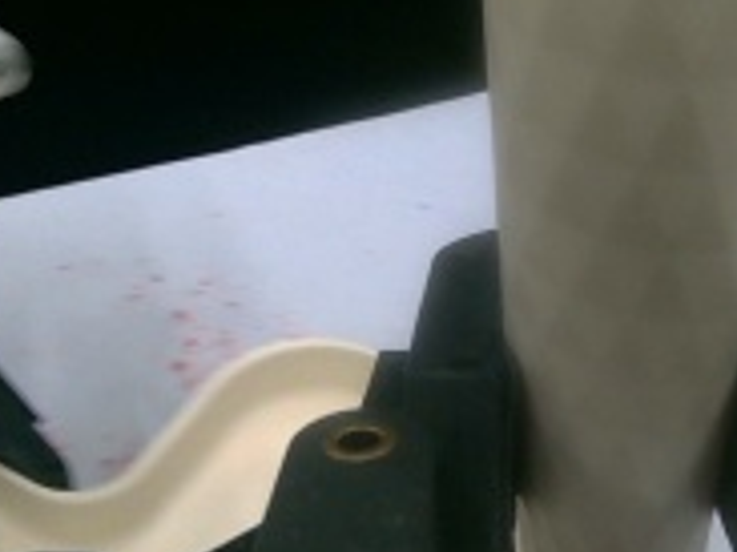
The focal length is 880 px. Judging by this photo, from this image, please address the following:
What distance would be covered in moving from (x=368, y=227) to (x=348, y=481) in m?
0.27

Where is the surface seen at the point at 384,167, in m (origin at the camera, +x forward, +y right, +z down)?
(0.370, 0.008, -0.045)

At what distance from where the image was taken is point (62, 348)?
0.30 m

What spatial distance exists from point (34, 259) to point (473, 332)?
27.7 cm

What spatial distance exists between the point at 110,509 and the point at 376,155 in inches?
8.15

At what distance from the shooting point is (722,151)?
62 mm

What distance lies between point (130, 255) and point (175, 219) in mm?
25

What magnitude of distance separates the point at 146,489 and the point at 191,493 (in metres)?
0.01

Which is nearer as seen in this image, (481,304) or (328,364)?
(481,304)

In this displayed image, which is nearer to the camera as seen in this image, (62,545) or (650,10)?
(650,10)

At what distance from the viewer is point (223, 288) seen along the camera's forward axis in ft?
1.03

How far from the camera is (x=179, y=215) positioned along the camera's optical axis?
0.35 meters

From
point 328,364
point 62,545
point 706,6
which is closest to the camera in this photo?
point 706,6

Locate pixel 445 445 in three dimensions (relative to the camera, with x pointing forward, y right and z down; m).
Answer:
(0.081, 0.007, 0.016)

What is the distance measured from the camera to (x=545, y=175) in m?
0.07

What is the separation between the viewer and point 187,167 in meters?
0.38

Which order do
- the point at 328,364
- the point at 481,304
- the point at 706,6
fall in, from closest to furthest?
the point at 706,6
the point at 481,304
the point at 328,364

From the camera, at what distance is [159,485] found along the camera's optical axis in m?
0.22

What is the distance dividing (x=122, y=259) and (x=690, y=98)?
0.957ft

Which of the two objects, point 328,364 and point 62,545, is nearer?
point 62,545

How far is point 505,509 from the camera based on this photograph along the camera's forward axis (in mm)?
87

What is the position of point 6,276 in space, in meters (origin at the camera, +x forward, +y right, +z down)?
(0.327, -0.121, 0.000)

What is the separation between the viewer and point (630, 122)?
62 mm
